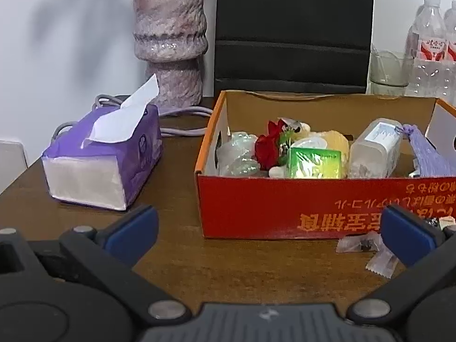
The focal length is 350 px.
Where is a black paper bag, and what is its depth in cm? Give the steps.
Position in the image: (292, 9)
Edge pixels: (215, 5), (372, 12)
Span in the image = sqrt((372 - 215)^2 + (12 - 5)^2) = 157 px
Actual span: about 24.5 cm
Depth = focal length * actual span / span in the image = 350 * 24.5 / 157 = 54.6 cm
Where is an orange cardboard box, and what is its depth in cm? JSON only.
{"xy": [319, 204], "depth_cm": 28.5}
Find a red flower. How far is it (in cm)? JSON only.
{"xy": [268, 147], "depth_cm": 34.3}
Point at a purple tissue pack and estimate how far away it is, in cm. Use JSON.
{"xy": [104, 163], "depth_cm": 30.8}
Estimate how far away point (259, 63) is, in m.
0.556
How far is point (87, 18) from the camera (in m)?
0.646
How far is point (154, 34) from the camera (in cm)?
53.0
